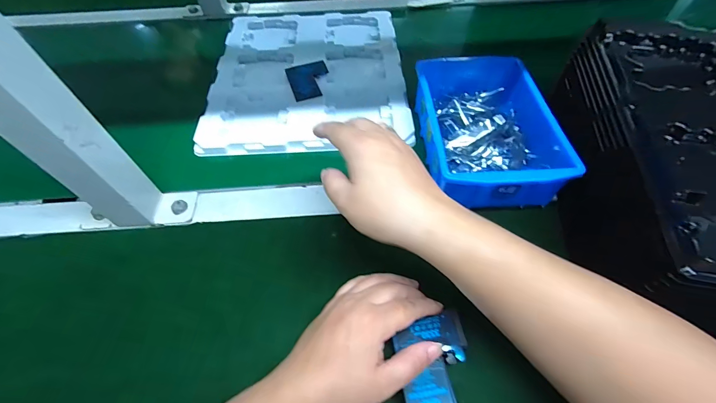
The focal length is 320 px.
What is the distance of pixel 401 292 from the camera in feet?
0.869

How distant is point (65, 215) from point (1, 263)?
6.9cm

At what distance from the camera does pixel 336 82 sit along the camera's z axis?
47.2cm

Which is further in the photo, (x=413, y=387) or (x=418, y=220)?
(x=413, y=387)

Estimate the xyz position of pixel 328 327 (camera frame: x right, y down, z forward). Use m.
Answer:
(-0.021, 0.091, 0.234)

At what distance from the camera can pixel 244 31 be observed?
56.4cm

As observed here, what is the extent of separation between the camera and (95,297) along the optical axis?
307 mm

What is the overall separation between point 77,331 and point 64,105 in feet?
0.642

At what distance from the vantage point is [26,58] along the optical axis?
227 millimetres

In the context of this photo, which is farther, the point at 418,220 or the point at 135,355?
the point at 135,355

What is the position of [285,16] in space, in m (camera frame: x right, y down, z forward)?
(-0.131, -0.333, 0.584)

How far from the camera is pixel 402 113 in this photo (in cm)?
43.0

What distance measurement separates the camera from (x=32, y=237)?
1.141 ft

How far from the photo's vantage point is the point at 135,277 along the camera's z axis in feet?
1.034

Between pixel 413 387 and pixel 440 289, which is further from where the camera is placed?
pixel 440 289

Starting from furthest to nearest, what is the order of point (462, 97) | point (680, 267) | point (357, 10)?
point (357, 10) > point (462, 97) > point (680, 267)

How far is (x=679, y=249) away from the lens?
0.674 feet

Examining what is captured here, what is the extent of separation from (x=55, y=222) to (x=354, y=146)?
1.180 feet

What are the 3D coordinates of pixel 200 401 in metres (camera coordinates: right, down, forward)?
(-0.129, 0.163, 0.264)

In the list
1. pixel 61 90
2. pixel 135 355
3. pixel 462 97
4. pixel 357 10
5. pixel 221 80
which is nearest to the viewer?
pixel 61 90

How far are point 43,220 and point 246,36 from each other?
15.44 inches

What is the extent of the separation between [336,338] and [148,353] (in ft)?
0.578

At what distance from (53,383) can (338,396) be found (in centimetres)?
25.0
